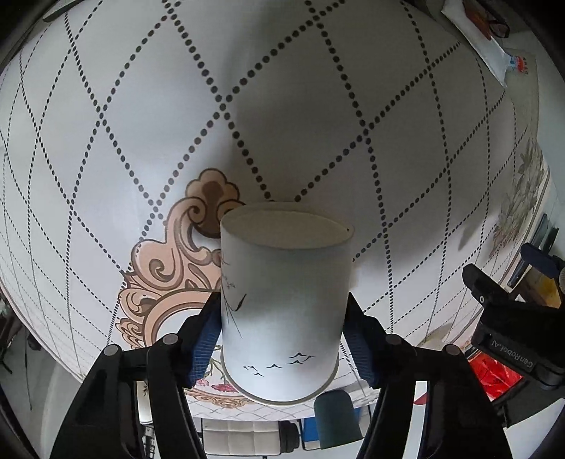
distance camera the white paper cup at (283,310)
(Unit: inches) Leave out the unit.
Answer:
3.1
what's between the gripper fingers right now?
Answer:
a white cup
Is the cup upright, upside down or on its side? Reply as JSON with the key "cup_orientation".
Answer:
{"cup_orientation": "upright"}
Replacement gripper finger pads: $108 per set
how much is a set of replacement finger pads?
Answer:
A set of replacement gripper finger pads costs $108.
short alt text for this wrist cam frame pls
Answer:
Gripper around a white cup on a patterned table
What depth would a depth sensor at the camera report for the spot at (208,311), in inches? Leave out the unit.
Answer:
3.9
